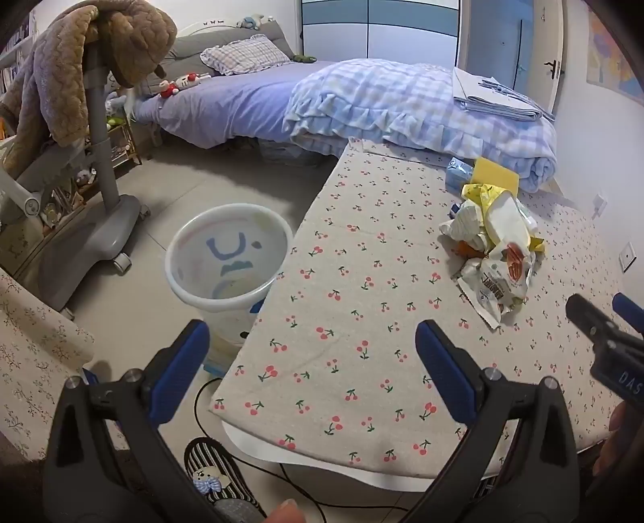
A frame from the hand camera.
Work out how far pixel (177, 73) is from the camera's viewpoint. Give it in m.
The camera is 1.075 meters from pixel (177, 73).
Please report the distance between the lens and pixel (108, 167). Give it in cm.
It's roughly 64.2 centimeters from the lens.
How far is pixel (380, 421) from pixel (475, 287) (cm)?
Estimated: 19.0 centimeters.
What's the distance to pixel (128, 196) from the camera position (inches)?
Pixel (128, 196) sits about 31.2 inches away.
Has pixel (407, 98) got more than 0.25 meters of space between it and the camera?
Yes.
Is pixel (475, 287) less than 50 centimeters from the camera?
Yes.
